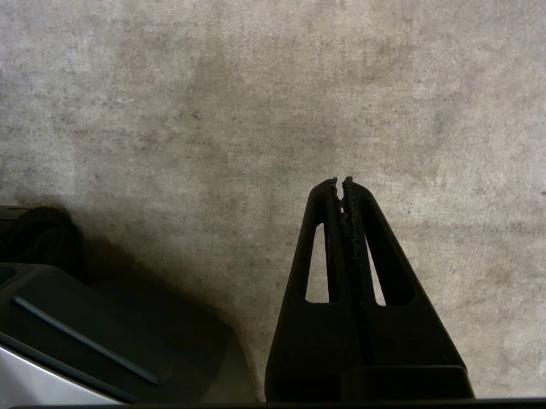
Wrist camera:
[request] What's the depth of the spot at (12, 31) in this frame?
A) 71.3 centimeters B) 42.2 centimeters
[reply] B
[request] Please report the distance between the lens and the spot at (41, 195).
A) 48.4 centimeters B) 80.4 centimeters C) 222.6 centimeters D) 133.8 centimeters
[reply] A
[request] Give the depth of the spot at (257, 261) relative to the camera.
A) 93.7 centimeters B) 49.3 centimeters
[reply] B
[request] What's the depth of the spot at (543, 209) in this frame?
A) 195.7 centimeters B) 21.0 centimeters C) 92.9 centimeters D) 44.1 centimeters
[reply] D
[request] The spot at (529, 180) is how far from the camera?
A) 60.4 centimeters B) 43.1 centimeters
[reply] B
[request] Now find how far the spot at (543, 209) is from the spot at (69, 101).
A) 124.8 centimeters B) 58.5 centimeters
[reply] B
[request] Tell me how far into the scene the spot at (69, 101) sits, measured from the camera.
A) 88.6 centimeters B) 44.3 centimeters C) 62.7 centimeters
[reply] B
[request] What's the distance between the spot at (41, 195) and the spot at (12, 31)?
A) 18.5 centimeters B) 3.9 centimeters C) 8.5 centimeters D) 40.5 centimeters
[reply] A
